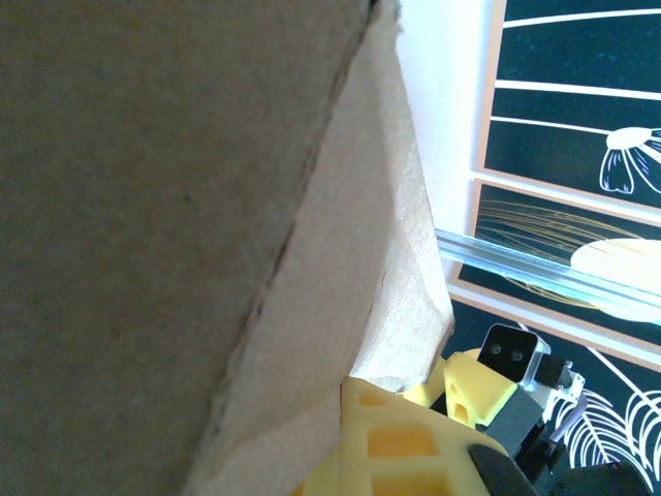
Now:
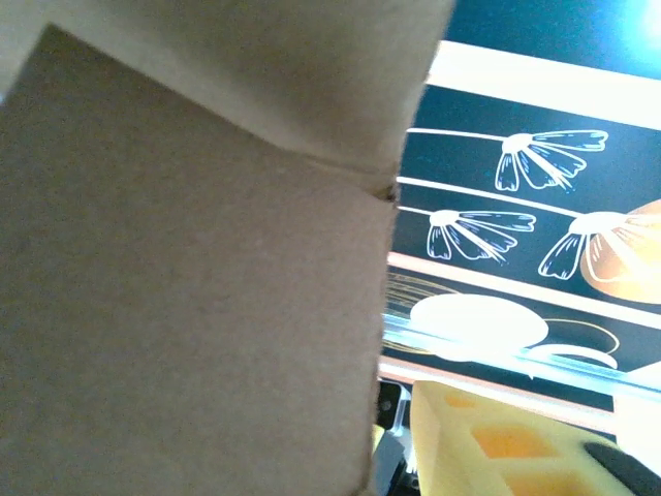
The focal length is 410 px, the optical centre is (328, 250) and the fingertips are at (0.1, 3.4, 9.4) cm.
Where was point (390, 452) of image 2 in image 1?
[524, 408]
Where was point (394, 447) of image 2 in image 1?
[528, 404]
